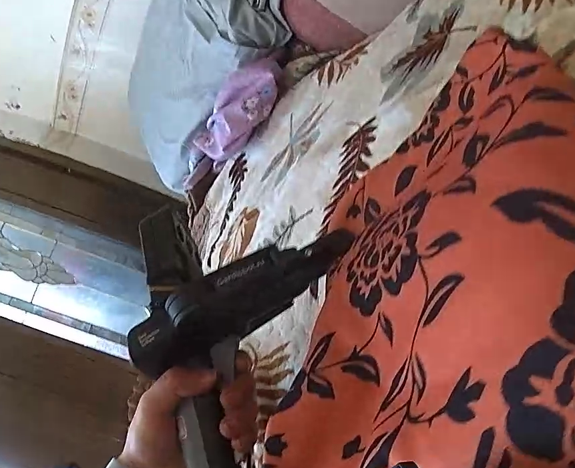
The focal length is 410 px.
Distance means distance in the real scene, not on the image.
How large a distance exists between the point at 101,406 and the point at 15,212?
2.207 ft

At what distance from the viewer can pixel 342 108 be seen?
21.42 inches

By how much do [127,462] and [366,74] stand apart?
0.528 metres

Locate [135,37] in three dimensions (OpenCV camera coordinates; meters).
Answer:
(-0.380, -0.565, 0.989)

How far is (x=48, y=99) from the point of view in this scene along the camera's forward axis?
116.4 cm

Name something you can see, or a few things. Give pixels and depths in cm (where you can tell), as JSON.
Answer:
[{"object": "purple cloth", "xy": [244, 111], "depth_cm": 70.6}, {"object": "grey-blue cloth", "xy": [185, 45], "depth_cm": 79.1}, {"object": "garment", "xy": [491, 312]}]

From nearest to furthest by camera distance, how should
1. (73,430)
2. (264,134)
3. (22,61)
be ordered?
(264,134)
(73,430)
(22,61)

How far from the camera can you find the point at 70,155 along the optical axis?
4.150 ft

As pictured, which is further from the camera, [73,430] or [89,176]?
[89,176]

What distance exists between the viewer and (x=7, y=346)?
89.8 cm

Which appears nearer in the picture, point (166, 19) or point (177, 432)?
point (177, 432)

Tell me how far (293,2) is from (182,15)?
0.893 ft

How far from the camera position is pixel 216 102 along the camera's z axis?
0.759 m

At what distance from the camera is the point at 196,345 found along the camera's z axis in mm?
258

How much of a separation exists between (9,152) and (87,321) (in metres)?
0.669

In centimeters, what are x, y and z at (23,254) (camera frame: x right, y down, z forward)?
(-78.4, 1.8, 105.6)

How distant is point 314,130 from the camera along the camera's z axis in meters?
0.594

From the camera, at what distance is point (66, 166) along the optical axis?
1.241 meters
